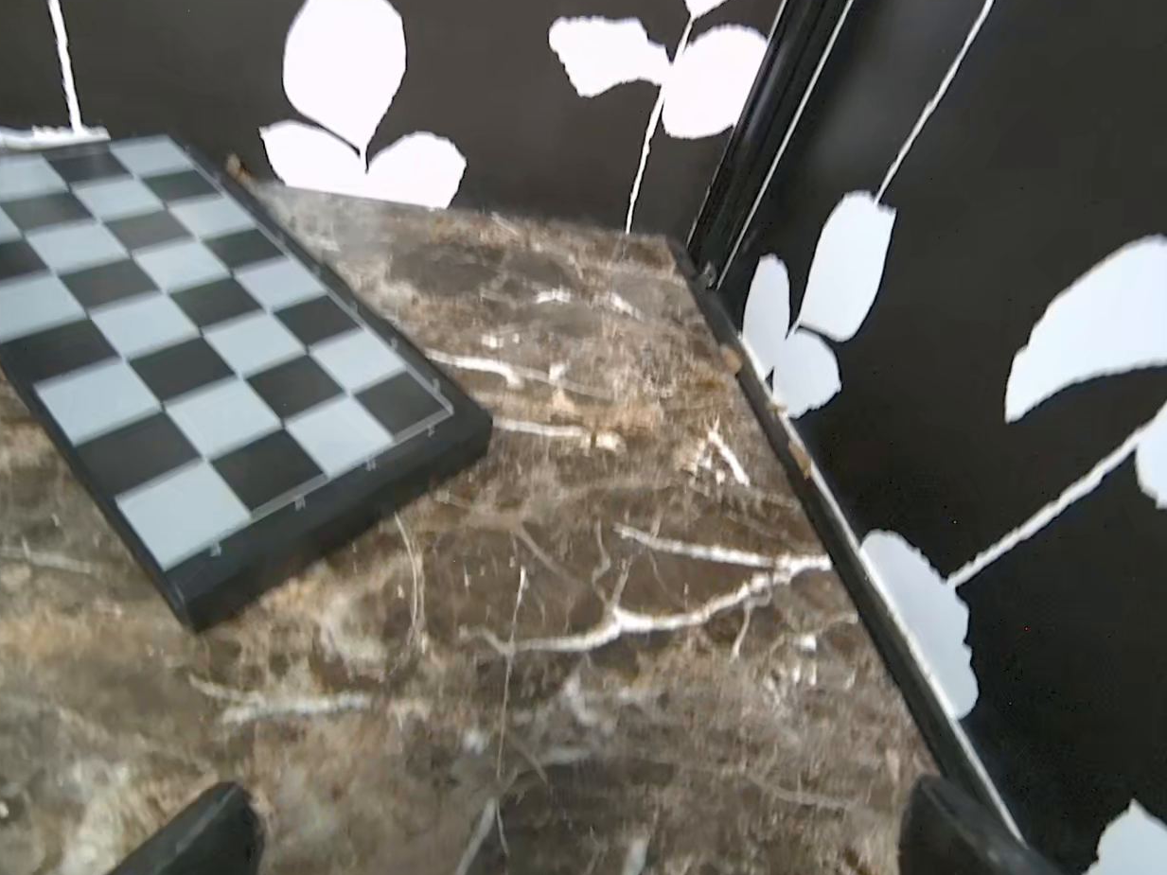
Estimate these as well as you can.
Q: The black-grey checkerboard at (245, 415) — how wide is it in reality?
A: Approx. 5.7 inches
Q: Checking: how far is the black-grey checkerboard at (245, 415) from my camera right now?
A: Approx. 10.3 inches
